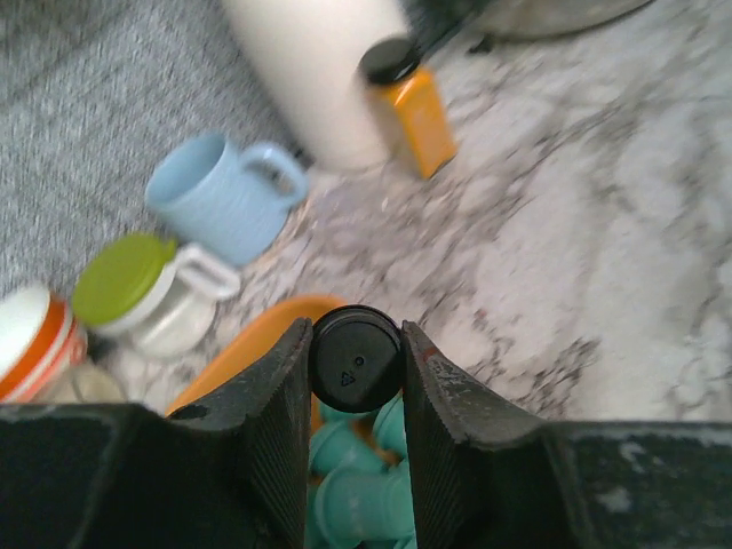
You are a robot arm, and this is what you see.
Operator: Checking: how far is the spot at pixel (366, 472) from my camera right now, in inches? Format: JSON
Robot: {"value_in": 8.6}
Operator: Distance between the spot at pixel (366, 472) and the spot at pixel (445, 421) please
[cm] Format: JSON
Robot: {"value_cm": 16.5}
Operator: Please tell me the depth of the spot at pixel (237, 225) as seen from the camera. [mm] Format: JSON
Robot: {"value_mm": 376}
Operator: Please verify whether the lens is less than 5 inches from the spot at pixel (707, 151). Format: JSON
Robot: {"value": false}
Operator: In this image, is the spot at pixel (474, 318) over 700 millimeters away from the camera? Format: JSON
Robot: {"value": false}
